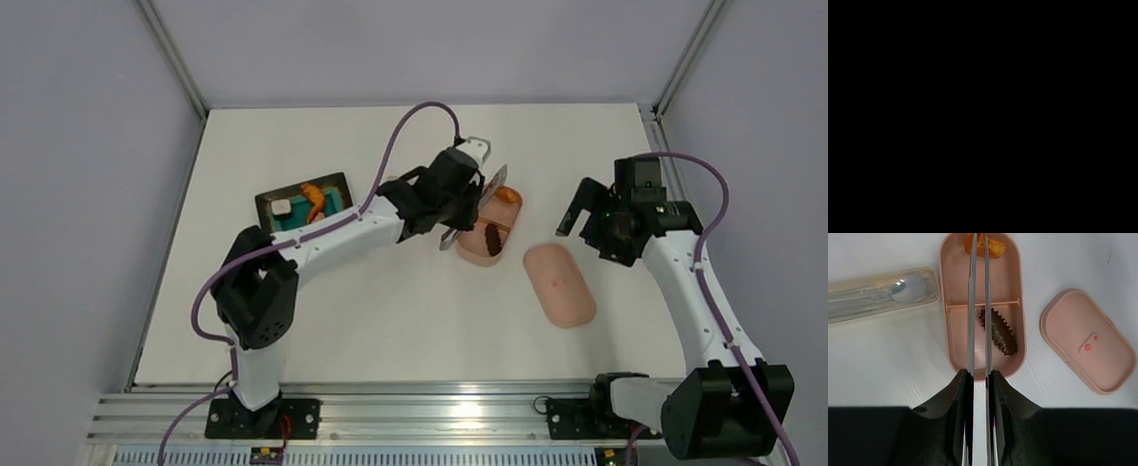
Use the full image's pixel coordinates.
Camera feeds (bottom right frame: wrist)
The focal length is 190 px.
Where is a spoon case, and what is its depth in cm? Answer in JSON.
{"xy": [872, 293], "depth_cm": 23.8}
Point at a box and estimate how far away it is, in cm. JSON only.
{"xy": [957, 335], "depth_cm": 26.6}
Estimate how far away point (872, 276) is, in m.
0.240
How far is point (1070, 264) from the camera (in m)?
0.294
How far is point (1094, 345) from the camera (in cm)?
30.6
